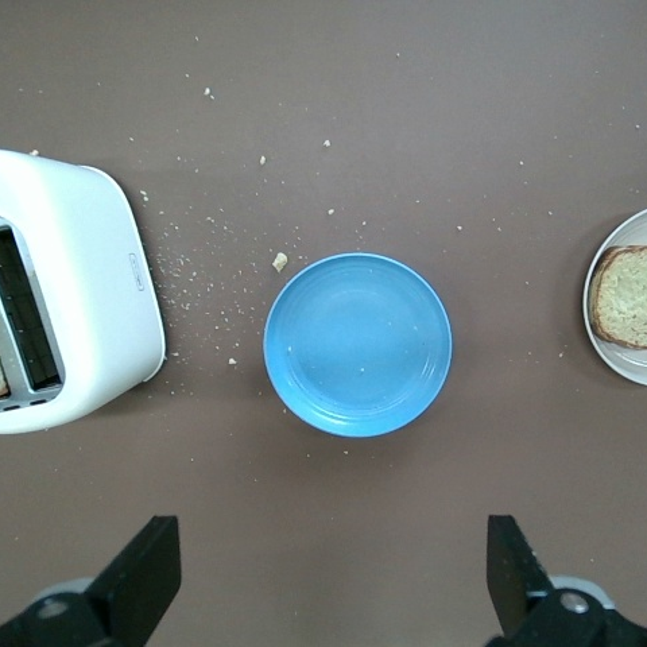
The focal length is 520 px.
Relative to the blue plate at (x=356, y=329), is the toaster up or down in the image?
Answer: up
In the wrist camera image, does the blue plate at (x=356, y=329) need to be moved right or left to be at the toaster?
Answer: left
